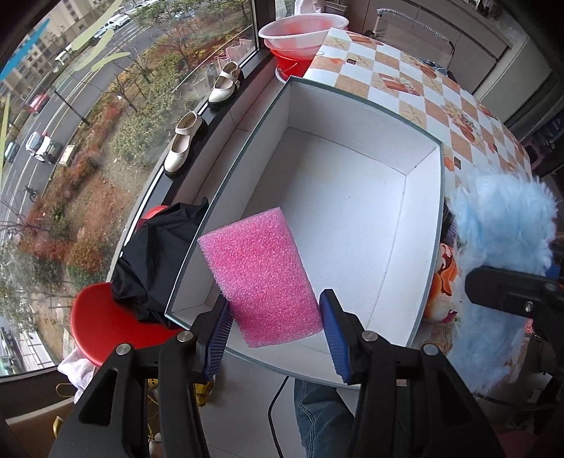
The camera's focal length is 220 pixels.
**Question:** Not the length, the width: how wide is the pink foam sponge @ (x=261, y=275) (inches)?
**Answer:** 1.7 in

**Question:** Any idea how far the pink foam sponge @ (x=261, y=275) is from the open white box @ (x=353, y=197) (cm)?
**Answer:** 21.4 cm

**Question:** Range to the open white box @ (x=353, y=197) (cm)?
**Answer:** 27.1 cm

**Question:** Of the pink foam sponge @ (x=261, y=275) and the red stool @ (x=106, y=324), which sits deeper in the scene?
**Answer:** The red stool

